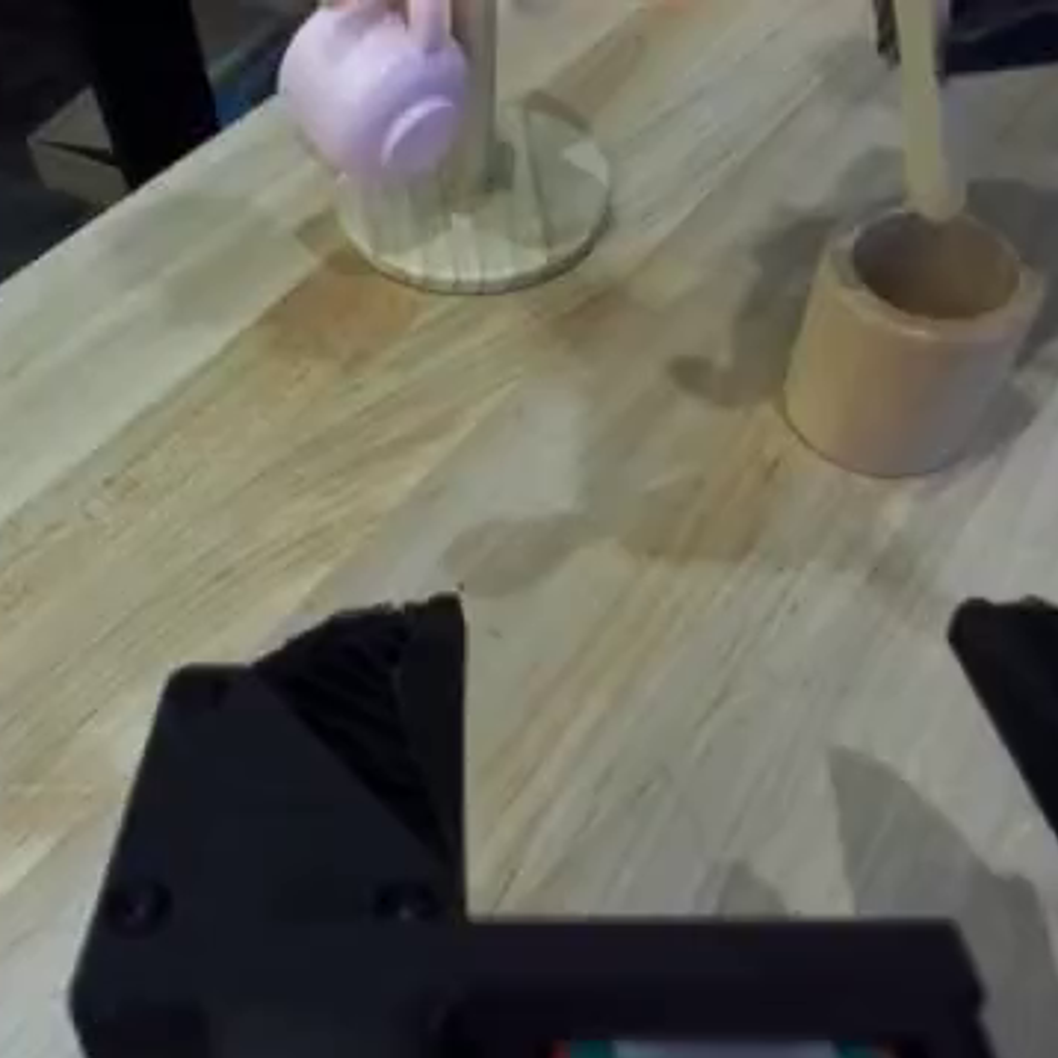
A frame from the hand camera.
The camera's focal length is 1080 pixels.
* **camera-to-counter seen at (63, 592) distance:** 30.8 cm
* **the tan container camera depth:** 27.8 cm
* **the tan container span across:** 5.7 cm
